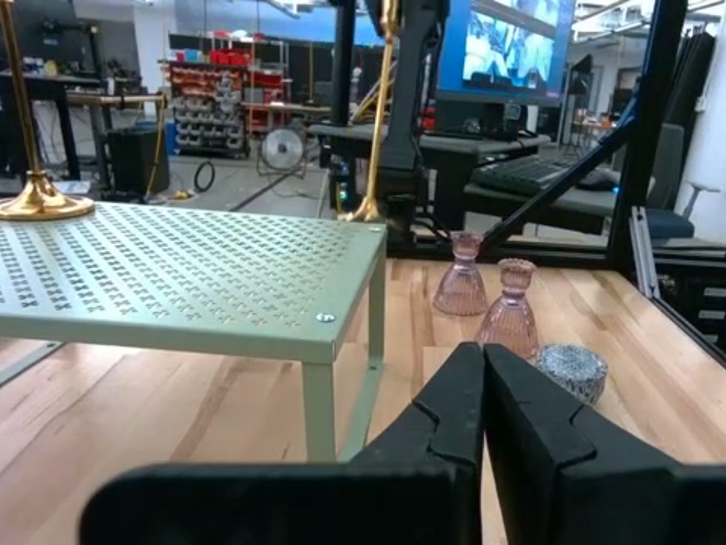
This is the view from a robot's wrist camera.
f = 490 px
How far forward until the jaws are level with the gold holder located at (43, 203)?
27.0 centimetres

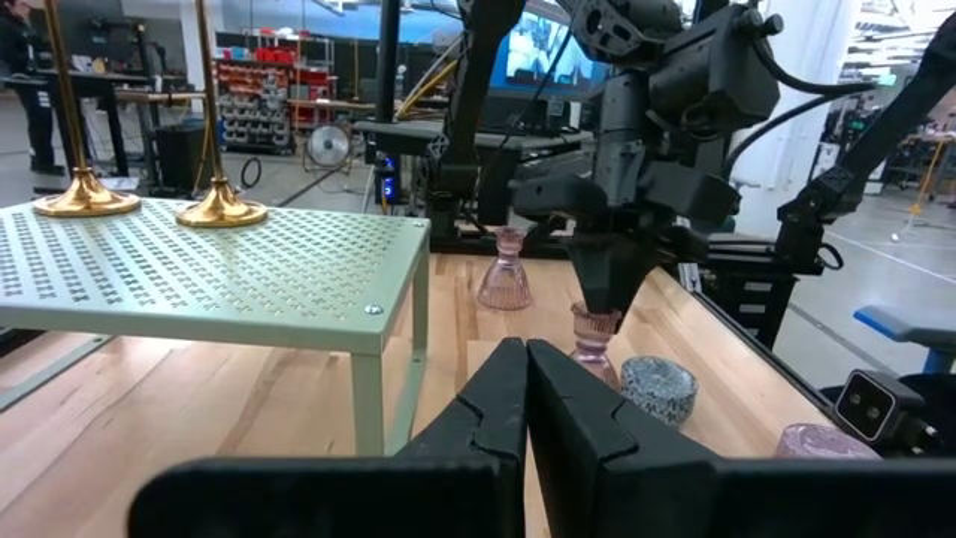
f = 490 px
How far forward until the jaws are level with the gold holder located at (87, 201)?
26.7 centimetres

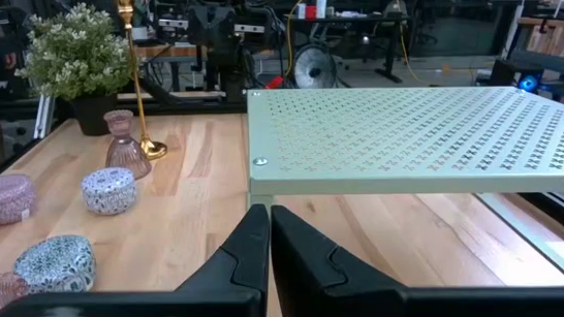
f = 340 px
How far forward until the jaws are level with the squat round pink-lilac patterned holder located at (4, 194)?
24.9 centimetres

